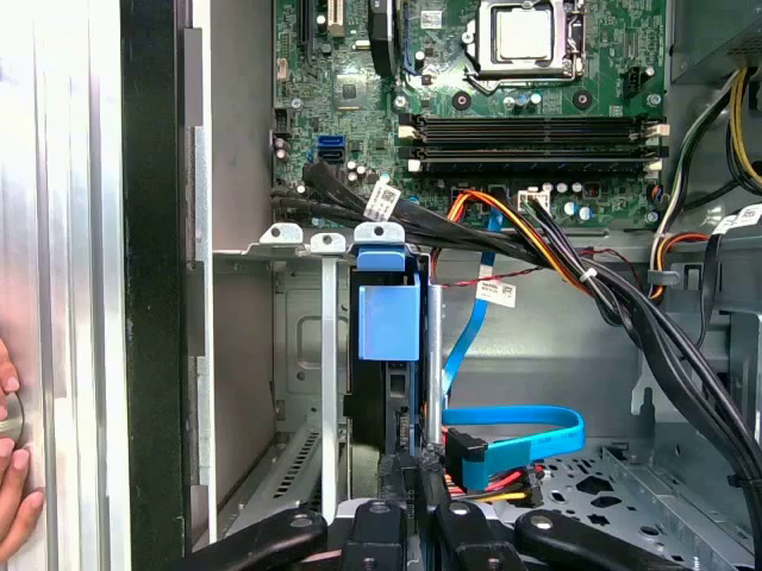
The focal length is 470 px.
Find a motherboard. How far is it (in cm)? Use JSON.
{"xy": [432, 98], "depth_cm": 29.5}
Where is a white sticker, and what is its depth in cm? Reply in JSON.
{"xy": [495, 292], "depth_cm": 26.0}
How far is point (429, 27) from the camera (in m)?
0.294
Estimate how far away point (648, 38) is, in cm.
28.8
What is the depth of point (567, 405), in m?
0.317
